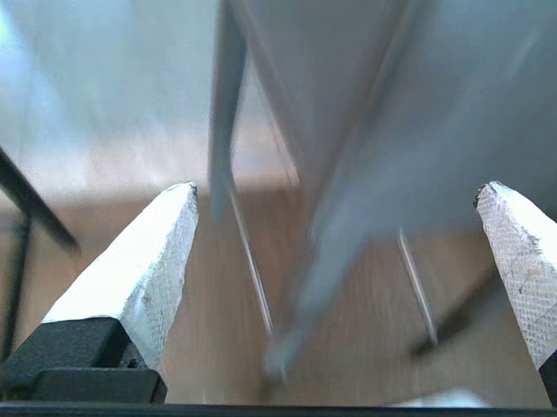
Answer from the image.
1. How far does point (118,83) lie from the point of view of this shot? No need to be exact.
about 1099 mm
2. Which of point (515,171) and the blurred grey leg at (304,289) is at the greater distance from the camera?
the blurred grey leg at (304,289)
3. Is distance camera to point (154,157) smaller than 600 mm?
no
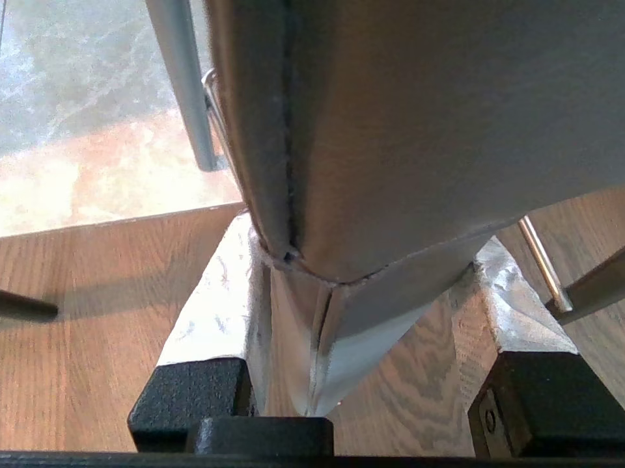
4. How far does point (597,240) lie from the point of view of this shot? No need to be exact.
about 690 mm
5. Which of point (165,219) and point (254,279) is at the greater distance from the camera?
point (165,219)
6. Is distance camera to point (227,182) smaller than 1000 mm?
yes
